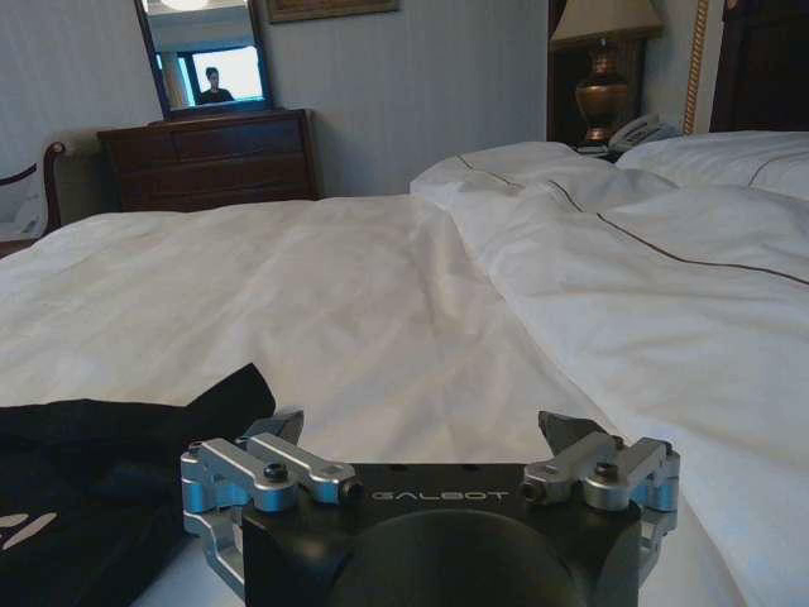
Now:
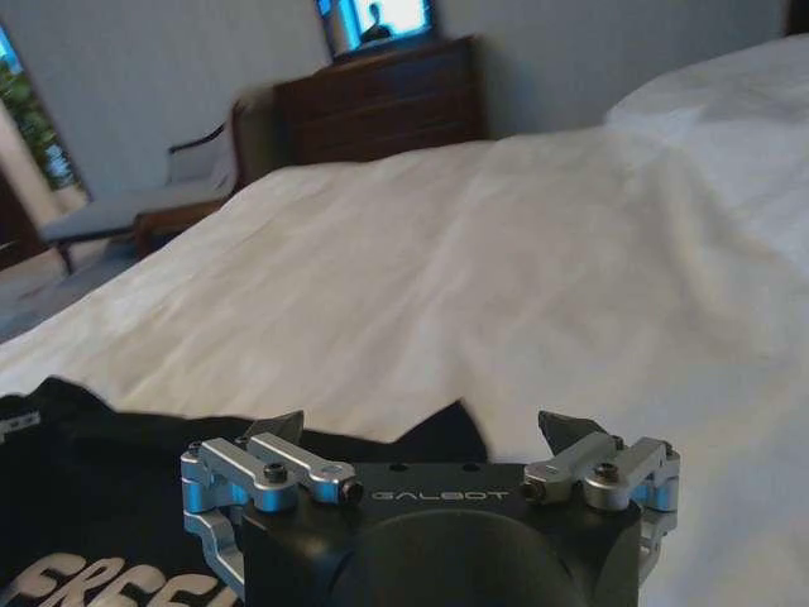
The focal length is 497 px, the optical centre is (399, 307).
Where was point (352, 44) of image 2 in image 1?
[187, 103]
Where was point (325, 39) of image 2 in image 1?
[158, 96]
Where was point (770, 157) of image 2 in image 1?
[494, 216]
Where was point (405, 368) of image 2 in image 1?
[214, 359]
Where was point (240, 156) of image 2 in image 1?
[53, 200]
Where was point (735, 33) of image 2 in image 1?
[514, 136]
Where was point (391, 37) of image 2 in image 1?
[227, 101]
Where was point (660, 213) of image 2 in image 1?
[426, 253]
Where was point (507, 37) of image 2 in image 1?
[336, 115]
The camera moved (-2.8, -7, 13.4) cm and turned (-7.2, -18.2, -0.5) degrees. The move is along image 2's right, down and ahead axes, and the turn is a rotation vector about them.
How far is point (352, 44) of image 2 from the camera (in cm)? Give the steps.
Same point in image 1: (187, 103)
Lens distortion: small
Without the rotation = (187, 103) rotated by (7.2, 18.2, 0.5) degrees = (352, 44)
Parallax in x = 352 − 352 = 0 px, too small to triangulate
Estimated depth ≈ 303.5 cm
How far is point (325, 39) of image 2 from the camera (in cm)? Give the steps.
Same point in image 1: (158, 96)
Lens distortion: small
Without the rotation = (158, 96) rotated by (7.2, 18.2, 0.5) degrees = (326, 41)
Parallax in y = 41 − 39 = 2 px, too small to triangulate
Estimated depth ≈ 302.9 cm
